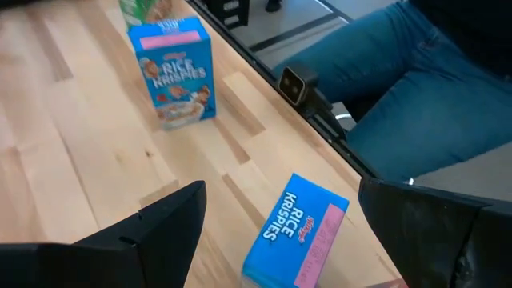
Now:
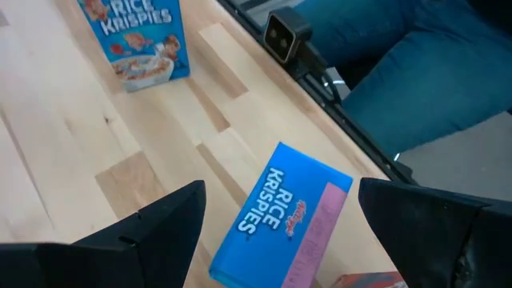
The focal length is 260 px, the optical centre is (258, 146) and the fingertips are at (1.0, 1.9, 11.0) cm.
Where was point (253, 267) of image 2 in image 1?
[274, 265]
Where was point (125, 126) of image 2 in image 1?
[162, 159]
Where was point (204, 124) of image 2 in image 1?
[228, 157]
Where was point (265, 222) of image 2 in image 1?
[283, 232]
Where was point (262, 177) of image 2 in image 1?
[280, 199]
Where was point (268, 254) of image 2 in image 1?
[285, 255]
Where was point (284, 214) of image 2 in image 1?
[297, 226]
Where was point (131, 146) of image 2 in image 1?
[167, 176]
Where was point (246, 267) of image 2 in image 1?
[270, 264]
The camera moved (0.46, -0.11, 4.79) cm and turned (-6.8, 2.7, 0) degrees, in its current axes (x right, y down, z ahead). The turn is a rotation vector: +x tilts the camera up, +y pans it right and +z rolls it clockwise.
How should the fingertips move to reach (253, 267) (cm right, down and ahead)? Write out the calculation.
In image 1: (274, 265)
Lens distortion: small
Corrected for the turn = (274, 265) rotated by (6.8, -2.7, 0) degrees = (261, 229)
Parallax in y = 229 - 267 = -38 px
Pixels from centre = 229 - 146 = 83 px
Depth = (focal length * move down - pixels from centre * move ahead) / parallax = (260 * (-0.11) - 83 * 4.79) / (-38) = (-28.6 - 397.57) / (-38) = -426.17 / (-38) = 11.2 cm
Right of the camera = (x - centre x) * depth / focal length = (253 - 258) * 11.2 / 260 = -0.2 cm
Down from the camera = (y - centre y) * depth / focal length = (267 - 146) * 11.2 / 260 = 5.2 cm
From the fingertips = (right, down, depth) - fingertips = (-0.2, 5.2, 11.2) - (1.0, 1.9, 11.0) = (-1.2, 3.3, 0.2) cm
Between the fingers? no
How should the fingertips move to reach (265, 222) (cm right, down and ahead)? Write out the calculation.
In image 1: (283, 232)
Lens distortion: small
Corrected for the turn = (283, 232) rotated by (6.8, -2.7, 0) degrees = (270, 199)
Parallax in y = 199 - 222 = -23 px
Pixels from centre = 199 - 146 = 53 px
Depth = (focal length * move down - pixels from centre * move ahead) / parallax = (260 * (-0.11) - 53 * 4.79) / (-23) = (-28.6 - 253.87) / (-23) = -282.47 / (-23) = 12.3 cm
Right of the camera = (x - centre x) * depth / focal length = (265 - 258) * 12.3 / 260 = 0.3 cm
Down from the camera = (y - centre y) * depth / focal length = (222 - 146) * 12.3 / 260 = 3.6 cm
From the fingertips = (right, down, depth) - fingertips = (0.3, 3.6, 12.3) - (1.0, 1.9, 11.0) = (-0.7, 1.7, 1.3) cm
Between the fingers? no
